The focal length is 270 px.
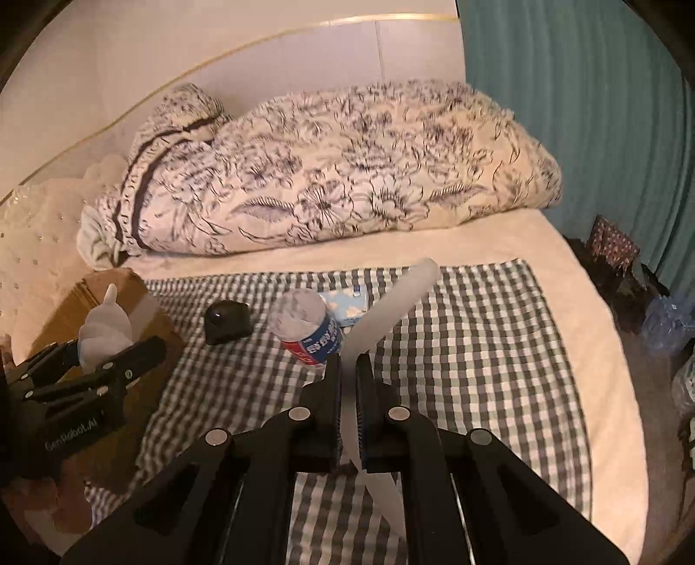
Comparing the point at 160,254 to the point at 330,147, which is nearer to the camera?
the point at 330,147

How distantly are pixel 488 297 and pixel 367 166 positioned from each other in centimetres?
30.0

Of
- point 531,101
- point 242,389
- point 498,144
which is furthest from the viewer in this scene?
point 531,101

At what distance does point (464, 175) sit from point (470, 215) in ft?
0.25

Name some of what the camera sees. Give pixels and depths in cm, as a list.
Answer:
- flat white plastic strip (391, 313): 12.5 cm

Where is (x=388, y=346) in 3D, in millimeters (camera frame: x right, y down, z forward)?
(49, 63, 309)

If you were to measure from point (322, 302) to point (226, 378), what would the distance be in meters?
0.17

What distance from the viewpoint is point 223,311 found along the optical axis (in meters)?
0.35

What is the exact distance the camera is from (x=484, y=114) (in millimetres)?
448

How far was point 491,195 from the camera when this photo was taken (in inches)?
16.68

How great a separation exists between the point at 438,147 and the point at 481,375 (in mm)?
406

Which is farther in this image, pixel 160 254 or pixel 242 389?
pixel 160 254

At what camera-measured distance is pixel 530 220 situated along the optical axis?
1.465ft

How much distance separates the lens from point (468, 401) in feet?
0.79

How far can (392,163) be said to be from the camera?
0.44 metres

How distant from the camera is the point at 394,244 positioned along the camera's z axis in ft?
1.48

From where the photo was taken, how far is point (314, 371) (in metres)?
0.30

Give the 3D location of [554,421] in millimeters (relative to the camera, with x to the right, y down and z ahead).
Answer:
(208, 130, 184)
